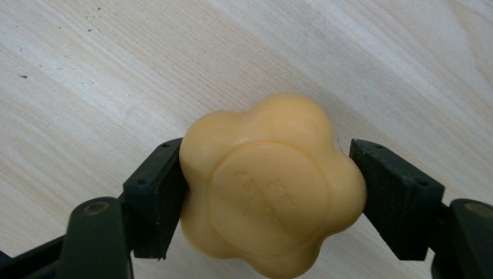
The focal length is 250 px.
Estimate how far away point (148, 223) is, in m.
0.07
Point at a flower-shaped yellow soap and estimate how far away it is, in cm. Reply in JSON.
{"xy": [276, 195], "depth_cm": 7.2}
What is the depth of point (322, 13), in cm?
12.7
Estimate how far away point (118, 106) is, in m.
0.14
